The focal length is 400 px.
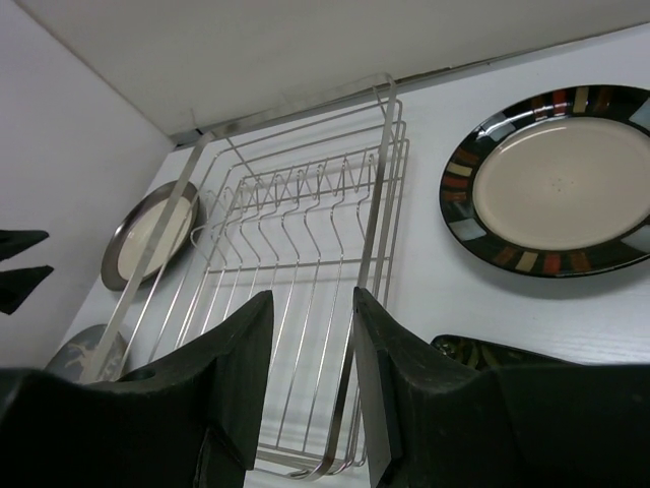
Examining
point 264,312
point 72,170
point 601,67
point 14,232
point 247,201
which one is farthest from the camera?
point 72,170

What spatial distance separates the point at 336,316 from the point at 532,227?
0.215 m

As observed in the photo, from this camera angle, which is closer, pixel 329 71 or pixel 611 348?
pixel 611 348

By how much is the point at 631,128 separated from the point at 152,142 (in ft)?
2.808

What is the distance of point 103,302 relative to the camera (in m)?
0.697

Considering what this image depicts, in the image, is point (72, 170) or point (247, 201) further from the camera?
point (72, 170)

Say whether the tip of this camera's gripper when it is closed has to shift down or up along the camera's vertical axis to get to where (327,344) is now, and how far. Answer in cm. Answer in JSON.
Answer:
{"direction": "down", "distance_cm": 8.4}

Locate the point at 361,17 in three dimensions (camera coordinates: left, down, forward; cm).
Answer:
(-4.8, -32.1, 55.9)

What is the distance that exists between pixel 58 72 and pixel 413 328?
0.788 m

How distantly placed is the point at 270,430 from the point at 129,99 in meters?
0.746

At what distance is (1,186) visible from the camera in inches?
26.04

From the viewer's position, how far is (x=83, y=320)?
0.695m

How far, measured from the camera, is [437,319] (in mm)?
380

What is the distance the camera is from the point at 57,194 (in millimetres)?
729

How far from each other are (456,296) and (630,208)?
0.162 meters

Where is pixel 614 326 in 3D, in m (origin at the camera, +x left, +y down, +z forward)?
(-0.222, 0.062, 0.306)

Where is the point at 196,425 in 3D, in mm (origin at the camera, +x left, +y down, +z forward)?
(20, 27, 61)

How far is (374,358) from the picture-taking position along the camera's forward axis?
0.086 meters

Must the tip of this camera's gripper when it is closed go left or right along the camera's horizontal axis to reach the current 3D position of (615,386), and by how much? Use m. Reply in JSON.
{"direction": "right", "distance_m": 0.030}

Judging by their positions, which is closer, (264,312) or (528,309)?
(264,312)

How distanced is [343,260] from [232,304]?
167 mm

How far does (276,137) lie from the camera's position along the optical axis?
700 mm

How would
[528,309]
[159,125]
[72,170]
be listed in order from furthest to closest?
[159,125] → [72,170] → [528,309]

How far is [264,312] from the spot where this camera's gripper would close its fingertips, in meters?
0.029

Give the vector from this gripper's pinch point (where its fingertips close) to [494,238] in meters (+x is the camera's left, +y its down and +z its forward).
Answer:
(-0.163, -0.027, 0.228)

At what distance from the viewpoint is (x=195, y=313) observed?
0.556 meters

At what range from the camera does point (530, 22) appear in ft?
1.660
